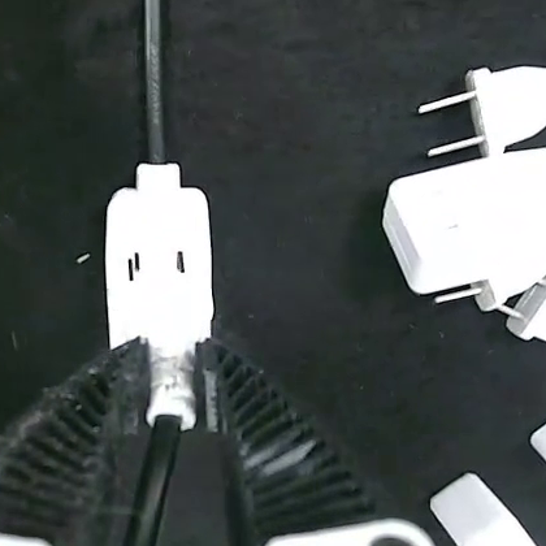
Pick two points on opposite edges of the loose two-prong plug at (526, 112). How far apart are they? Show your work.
Physical size ≈ 1.9 cm
Edge pixels: (521, 67), (529, 137)
Size in pixels = √((529 - 521)² + (137 - 67)²) = 70 px
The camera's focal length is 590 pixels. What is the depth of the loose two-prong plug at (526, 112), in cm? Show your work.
Depth = focal length · physical size / size in pixels = 590 · 1.9 / 70 = 16.0 cm
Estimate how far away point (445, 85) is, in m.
0.169
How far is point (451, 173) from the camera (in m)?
0.163
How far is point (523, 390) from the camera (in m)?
0.207
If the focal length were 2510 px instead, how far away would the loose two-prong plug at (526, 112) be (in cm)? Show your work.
Depth = focal length · physical size / size in pixels = 2510 · 1.9 / 70 = 68.1 cm
